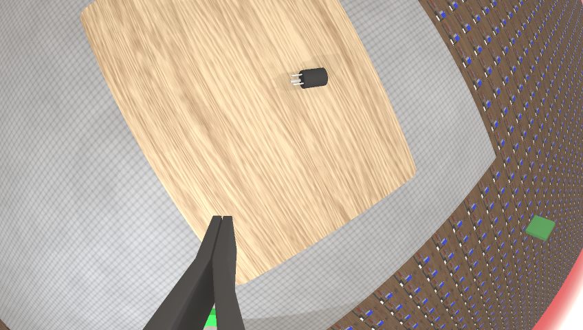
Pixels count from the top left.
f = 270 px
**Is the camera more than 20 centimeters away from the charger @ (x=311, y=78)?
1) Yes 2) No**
1

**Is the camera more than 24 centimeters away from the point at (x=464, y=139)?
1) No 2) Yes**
2

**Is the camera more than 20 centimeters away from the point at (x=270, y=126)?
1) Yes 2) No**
1

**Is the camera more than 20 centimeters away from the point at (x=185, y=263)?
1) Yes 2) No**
1

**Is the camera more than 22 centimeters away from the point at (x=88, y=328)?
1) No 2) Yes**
2

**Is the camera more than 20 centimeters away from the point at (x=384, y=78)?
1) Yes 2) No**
1

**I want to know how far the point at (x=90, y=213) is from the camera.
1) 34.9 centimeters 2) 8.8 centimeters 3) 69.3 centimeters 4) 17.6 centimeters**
1

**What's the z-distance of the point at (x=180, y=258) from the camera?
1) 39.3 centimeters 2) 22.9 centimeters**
1

